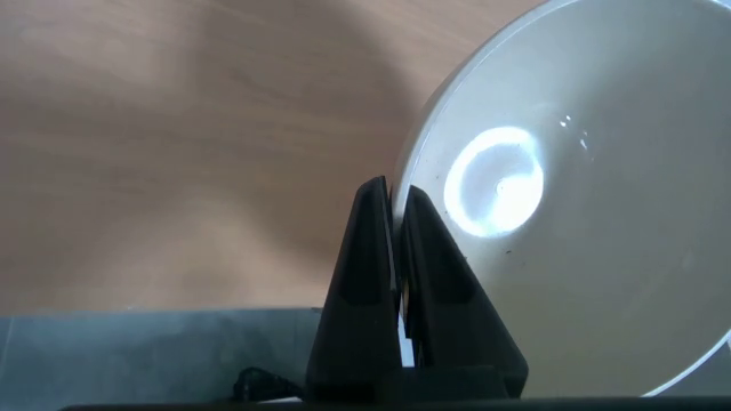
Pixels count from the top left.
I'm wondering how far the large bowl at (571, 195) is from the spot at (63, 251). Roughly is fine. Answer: 21 cm
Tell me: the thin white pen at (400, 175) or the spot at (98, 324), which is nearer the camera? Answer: Not in the image
